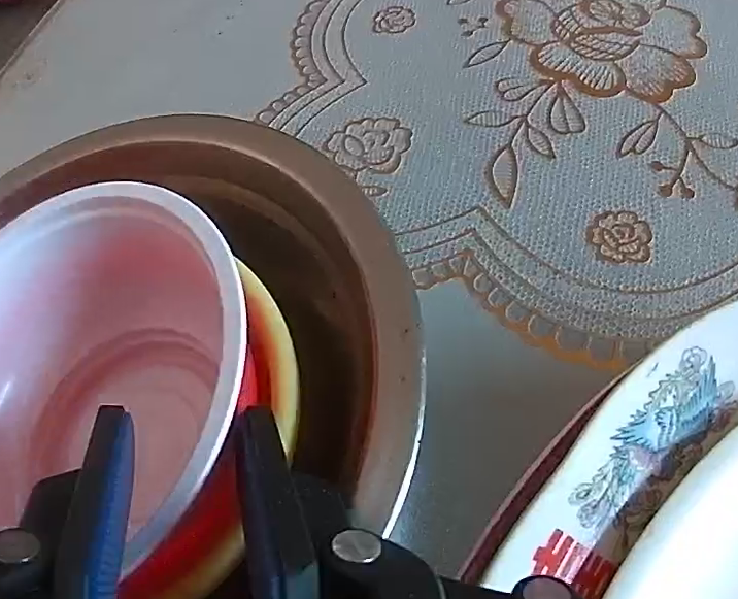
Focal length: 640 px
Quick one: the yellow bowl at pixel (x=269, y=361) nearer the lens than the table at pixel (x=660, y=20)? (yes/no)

Yes.

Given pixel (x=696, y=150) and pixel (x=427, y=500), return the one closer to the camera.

Pixel (x=427, y=500).

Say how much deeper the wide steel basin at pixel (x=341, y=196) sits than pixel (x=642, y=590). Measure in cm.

4.0 centimeters.

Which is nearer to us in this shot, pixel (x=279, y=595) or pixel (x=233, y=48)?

Pixel (x=279, y=595).

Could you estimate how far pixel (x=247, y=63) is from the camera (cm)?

26.8 centimeters.

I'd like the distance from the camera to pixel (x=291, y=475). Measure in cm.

10.1 centimeters.

